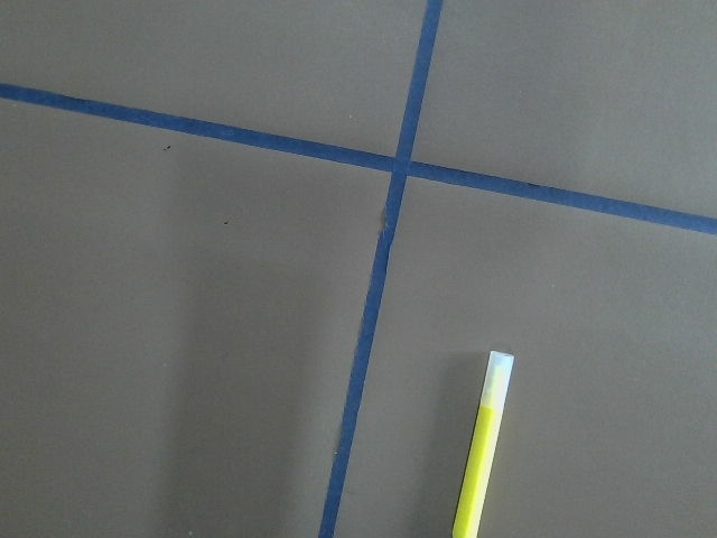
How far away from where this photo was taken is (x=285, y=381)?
1.174 feet

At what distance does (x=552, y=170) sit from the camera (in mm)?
345

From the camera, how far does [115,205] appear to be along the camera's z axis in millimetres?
360

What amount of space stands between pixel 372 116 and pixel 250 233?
0.115m

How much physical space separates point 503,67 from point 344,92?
0.107 meters

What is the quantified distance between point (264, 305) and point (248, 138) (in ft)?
0.377

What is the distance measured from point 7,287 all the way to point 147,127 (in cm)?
15.1

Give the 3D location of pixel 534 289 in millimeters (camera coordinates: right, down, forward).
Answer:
(117, 15, 348)

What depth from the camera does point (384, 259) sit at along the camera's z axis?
35.2 cm

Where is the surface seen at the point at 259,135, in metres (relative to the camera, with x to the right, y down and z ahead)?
(-0.068, -0.090, 0.353)

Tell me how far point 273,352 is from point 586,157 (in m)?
0.248

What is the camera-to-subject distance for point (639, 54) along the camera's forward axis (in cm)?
34.0

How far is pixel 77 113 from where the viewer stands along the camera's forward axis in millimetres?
359

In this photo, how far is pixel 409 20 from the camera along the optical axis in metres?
0.346

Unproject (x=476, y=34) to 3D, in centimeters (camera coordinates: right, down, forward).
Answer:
(7.8, -15.5, 34.4)

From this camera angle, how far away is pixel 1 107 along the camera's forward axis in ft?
1.186

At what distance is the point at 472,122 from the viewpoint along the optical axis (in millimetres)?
346

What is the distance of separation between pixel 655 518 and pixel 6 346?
18.35 inches
